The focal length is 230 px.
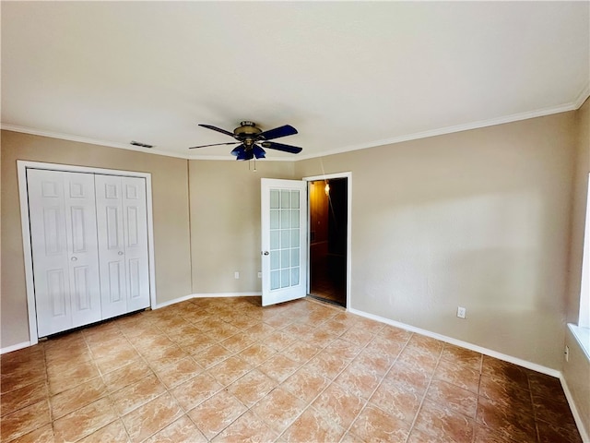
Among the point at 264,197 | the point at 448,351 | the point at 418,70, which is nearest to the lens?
the point at 418,70

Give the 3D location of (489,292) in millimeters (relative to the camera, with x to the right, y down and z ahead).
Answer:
(2075, 751, 2479)

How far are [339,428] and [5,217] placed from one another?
3893 millimetres

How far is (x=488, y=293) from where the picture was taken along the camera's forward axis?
2.49 metres

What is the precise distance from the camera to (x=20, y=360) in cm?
244

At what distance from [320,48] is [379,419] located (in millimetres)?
2563

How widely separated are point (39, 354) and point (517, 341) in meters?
5.05

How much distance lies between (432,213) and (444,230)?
0.23 m

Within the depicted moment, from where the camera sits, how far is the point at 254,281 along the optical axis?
4242mm

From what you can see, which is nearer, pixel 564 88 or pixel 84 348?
pixel 564 88

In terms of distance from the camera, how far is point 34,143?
8.84 feet

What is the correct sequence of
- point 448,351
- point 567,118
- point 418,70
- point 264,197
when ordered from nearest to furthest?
point 418,70 → point 567,118 → point 448,351 → point 264,197

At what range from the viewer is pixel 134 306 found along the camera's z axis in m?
3.52

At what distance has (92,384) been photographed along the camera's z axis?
2.10 m

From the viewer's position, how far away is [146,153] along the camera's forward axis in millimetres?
3555

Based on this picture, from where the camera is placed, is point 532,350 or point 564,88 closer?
point 564,88

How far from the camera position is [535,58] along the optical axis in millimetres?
1442

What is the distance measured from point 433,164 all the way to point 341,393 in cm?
263

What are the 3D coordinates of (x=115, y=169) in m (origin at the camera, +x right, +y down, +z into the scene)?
(-2.51, -0.73, 3.26)

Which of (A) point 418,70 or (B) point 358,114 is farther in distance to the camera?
(B) point 358,114

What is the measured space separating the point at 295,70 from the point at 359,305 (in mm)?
3137

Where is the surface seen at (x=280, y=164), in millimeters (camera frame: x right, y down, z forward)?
(-258, -1023, 4203)

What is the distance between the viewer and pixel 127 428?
5.46 feet
